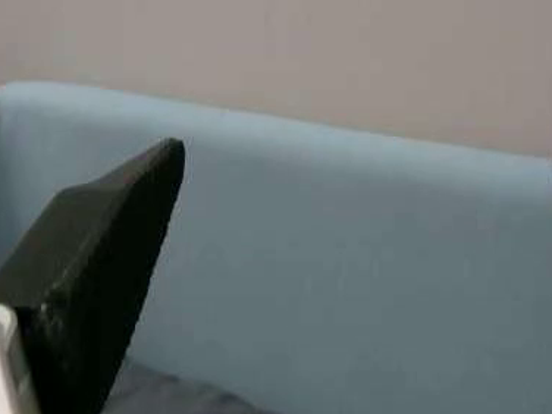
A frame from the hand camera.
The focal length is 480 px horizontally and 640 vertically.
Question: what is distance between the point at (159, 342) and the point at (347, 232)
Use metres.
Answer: 0.417

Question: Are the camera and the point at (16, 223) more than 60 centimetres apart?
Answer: Yes.

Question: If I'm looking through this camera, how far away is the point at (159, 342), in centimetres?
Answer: 93.8

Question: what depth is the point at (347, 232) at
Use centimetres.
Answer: 73.4

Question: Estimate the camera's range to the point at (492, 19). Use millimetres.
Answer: 698

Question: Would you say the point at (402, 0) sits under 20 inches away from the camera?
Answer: No.

